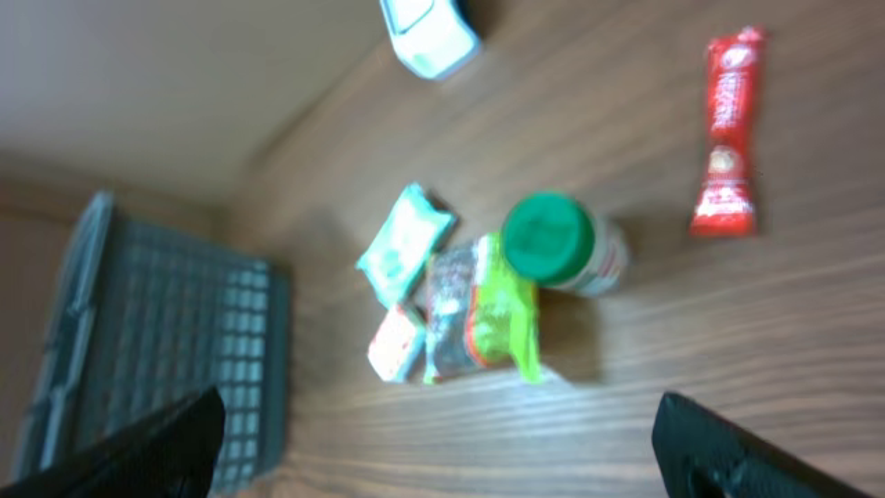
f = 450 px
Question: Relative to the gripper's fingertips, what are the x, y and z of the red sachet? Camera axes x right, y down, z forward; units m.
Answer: (0.193, -0.054, 0.206)

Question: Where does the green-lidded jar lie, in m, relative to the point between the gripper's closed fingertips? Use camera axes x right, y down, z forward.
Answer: (0.086, -0.032, 0.204)

